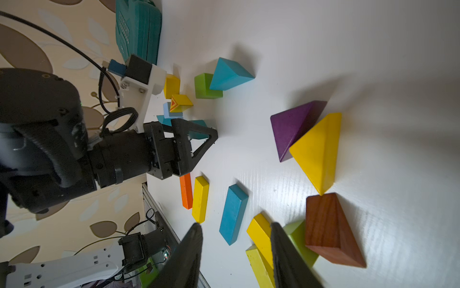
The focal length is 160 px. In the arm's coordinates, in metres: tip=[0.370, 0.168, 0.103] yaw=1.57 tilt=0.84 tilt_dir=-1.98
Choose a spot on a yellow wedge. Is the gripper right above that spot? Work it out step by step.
Yellow wedge: at (319, 151)
Where the gripper would land: (302, 185)
Error right in the image ≈ 0.021 m
Error up in the image ≈ 0.039 m
Image right, in the arm's axes = (cos(yaw), sin(yaw)) = (cos(1.57), sin(1.57)) = (0.001, 1.000)
Image up, in the arm's axes = (-sin(yaw), cos(yaw)) = (-1.000, 0.001)
Move = error right · image right + error up · image up = 0.021 · (0.001, 1.000) + 0.039 · (-1.000, 0.001) = (-0.039, 0.021) m
New position = tip + move = (0.370, 0.168) + (-0.039, 0.021) = (0.331, 0.189) m
Distance to move = √((-0.039)² + 0.021²) = 0.044 m
Lined up (within 0.02 m)? 0.044 ≥ 0.02, so no
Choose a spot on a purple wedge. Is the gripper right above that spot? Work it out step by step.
Purple wedge: at (293, 127)
Where the gripper would land: (302, 185)
Error right in the image ≈ 0.002 m
Error up in the image ≈ 0.055 m
Image right, in the arm's axes = (cos(yaw), sin(yaw)) = (cos(1.57), sin(1.57)) = (0.001, 1.000)
Image up, in the arm's axes = (-sin(yaw), cos(yaw)) = (-1.000, 0.001)
Move = error right · image right + error up · image up = 0.002 · (0.001, 1.000) + 0.055 · (-1.000, 0.001) = (-0.055, 0.002) m
New position = tip + move = (0.370, 0.168) + (-0.055, 0.002) = (0.315, 0.170) m
Distance to move = √((-0.055)² + 0.002²) = 0.055 m
Lined up (within 0.02 m)? 0.055 ≥ 0.02, so no
